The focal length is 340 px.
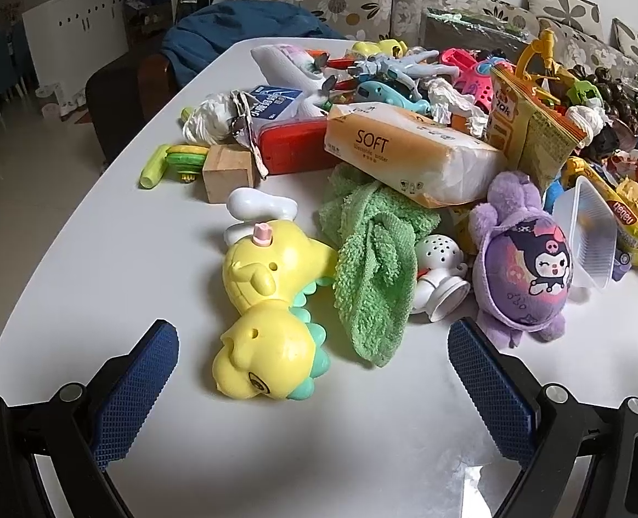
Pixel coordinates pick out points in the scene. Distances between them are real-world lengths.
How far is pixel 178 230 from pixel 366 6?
1.531 metres

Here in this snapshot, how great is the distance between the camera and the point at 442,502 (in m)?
0.136

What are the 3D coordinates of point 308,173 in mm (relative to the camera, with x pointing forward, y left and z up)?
(285, 9, 74)

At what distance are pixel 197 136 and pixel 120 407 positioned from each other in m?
0.264

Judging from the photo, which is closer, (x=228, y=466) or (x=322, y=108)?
(x=228, y=466)

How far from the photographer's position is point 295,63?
1.071 ft

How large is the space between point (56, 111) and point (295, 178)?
294.1 cm

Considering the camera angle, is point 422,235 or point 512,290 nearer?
point 512,290

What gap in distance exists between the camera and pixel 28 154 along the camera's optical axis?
1630 millimetres

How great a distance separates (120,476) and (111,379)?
12.5cm

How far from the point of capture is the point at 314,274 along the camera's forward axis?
18.2 cm

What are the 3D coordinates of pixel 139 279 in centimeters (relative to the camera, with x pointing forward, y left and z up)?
(22.1, 12.9, -1.7)

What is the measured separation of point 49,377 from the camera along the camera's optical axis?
16.4cm

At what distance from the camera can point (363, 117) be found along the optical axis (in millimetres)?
207

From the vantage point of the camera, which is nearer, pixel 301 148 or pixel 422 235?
pixel 422 235

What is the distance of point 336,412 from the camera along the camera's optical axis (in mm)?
172

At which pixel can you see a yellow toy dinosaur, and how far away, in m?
(269, 314), 0.147 m

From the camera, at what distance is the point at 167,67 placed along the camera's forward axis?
949mm

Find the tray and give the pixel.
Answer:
(587, 232)
